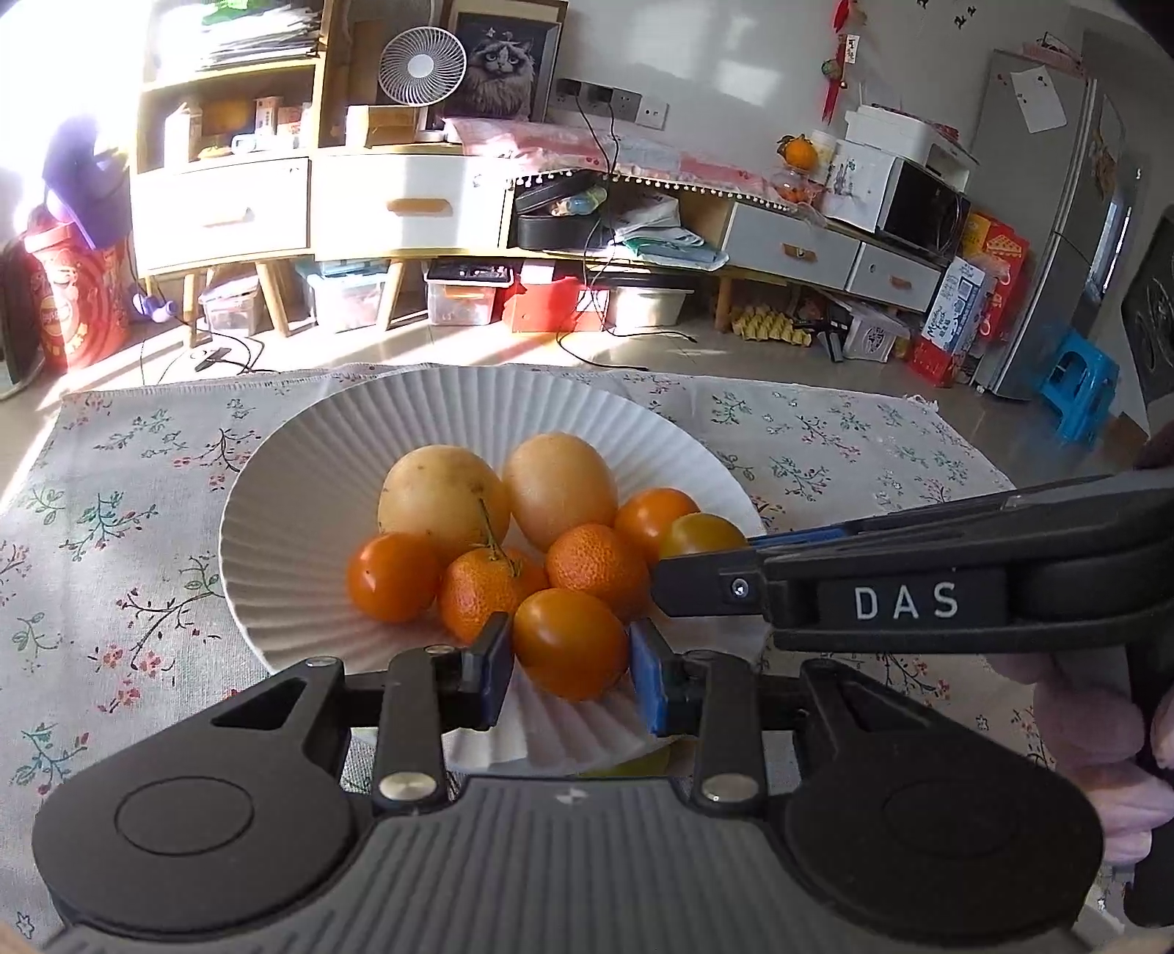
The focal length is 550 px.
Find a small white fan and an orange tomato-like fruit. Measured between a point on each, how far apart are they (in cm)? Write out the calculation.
Small white fan: at (422, 64), depth ≈ 63.1 cm
Orange tomato-like fruit: at (569, 641), depth ≈ 11.4 cm
Difference across the image ≈ 75.2 cm
Depth difference = 63.1 − 11.4 = 51.7 cm
Distance = √(difference across the image² + depth difference²) = √(75.2² + 51.7²) = 91.3 cm
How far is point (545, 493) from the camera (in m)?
0.16
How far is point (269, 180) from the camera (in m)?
0.60
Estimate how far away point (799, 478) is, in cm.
25.6
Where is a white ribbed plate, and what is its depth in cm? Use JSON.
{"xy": [299, 508], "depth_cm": 15.3}
